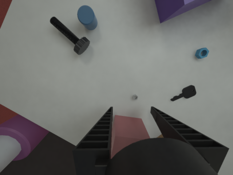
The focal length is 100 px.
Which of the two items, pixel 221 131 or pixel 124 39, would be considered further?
pixel 221 131

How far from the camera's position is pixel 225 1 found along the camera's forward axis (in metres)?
0.153

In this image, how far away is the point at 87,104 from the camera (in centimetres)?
20.0

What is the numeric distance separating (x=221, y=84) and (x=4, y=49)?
411 mm

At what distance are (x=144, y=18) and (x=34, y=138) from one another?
331mm

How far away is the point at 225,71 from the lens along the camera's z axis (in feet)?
0.610

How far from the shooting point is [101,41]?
0.167 metres

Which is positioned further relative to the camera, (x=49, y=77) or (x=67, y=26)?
(x=49, y=77)

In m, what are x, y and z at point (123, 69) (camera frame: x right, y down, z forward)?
(0.013, -0.033, 0.181)

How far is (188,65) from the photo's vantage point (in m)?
0.181

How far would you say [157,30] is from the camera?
16.3 cm

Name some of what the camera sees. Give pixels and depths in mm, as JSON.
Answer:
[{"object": "key", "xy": [186, 93], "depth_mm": 194}, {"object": "cube", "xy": [126, 132], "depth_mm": 162}, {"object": "nut", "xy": [135, 98], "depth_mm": 196}, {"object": "cylinder", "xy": [87, 17], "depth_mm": 132}, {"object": "bolt", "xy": [80, 44], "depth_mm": 141}]

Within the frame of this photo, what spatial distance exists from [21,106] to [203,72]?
0.370 m

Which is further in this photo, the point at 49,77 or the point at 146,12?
the point at 49,77

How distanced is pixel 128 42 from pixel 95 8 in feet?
0.241

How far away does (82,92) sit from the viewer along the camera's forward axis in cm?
19.2

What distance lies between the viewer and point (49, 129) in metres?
0.216

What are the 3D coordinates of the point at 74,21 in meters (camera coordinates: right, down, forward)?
(-0.070, -0.108, 0.157)
